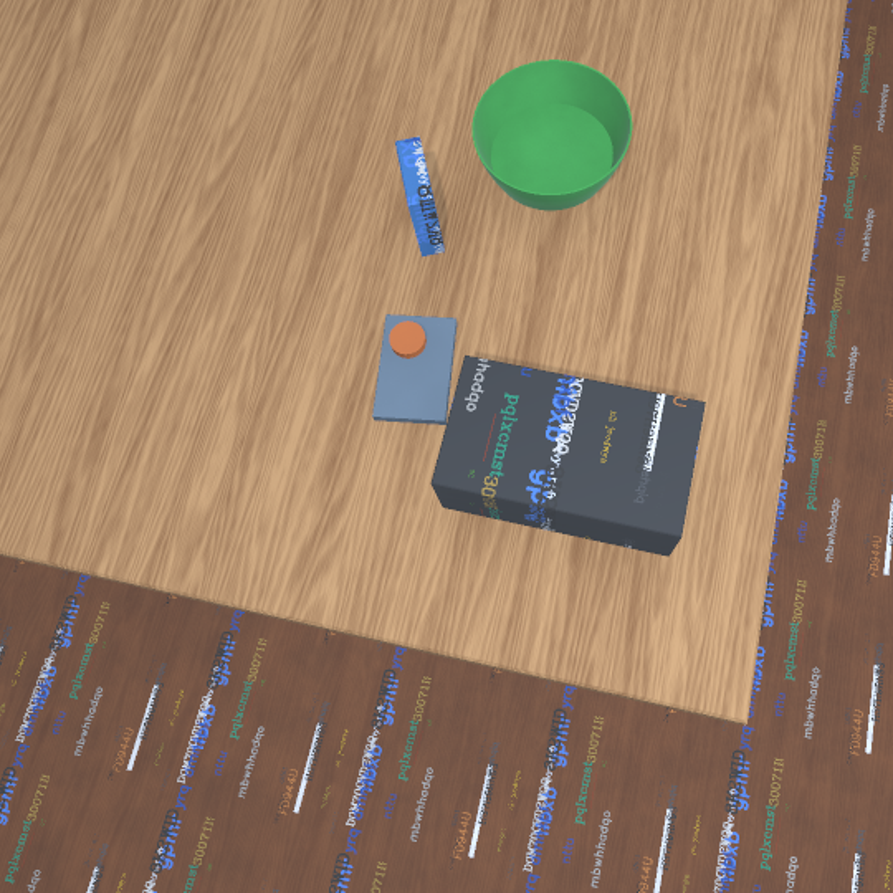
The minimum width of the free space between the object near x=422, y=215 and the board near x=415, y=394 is 0.049 m.
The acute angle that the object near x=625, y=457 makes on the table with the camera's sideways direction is 14 deg.
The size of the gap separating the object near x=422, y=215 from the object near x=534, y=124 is 0.036 m.
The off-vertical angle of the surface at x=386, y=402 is 90 deg.
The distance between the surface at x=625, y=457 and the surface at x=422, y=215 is 0.211 m.
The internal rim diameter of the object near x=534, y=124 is 0.108 m.
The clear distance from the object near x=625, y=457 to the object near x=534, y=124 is 0.133 m.
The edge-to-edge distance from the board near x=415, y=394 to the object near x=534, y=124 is 0.095 m.
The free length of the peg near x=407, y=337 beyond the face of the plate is 0.007 m.
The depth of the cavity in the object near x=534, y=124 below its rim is 0.032 m.
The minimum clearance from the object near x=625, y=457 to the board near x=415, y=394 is 0.012 m.
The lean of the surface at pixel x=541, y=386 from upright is 90 deg.
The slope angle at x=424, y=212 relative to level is 90 deg.
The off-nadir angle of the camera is 19 deg.
